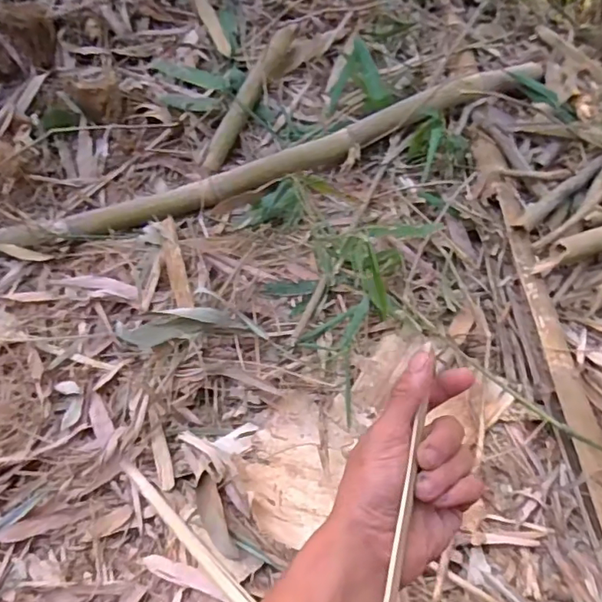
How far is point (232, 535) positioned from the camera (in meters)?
0.753

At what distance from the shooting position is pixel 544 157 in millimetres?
1282

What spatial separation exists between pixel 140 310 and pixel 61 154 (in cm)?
57.1

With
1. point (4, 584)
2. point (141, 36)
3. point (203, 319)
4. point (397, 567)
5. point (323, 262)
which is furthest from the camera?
point (141, 36)

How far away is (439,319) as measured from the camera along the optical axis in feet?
3.372

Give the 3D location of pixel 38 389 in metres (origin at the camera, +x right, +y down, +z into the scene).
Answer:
(-0.456, 0.154, 0.936)

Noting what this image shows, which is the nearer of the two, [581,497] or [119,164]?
[581,497]

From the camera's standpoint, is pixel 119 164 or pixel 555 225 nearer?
pixel 555 225

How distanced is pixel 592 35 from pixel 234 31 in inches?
46.19

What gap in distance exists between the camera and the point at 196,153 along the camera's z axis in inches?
52.19

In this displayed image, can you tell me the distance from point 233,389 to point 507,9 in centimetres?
166.4

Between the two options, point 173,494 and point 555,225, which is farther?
point 555,225

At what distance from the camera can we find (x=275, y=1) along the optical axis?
5.412 ft

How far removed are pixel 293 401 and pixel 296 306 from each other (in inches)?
8.52

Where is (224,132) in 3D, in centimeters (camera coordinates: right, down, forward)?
(-19.5, -43.0, 137.4)

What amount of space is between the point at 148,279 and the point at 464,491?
0.871 metres

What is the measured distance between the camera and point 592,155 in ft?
4.131

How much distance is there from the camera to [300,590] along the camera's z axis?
0.301 metres

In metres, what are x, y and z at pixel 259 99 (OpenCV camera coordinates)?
(-0.108, -0.532, 1.420)

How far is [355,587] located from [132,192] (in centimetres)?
119.2

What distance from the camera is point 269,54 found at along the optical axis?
1.460 metres

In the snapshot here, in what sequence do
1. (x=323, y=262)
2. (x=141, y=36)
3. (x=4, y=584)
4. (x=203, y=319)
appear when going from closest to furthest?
(x=4, y=584)
(x=203, y=319)
(x=323, y=262)
(x=141, y=36)

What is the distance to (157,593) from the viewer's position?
2.411 feet
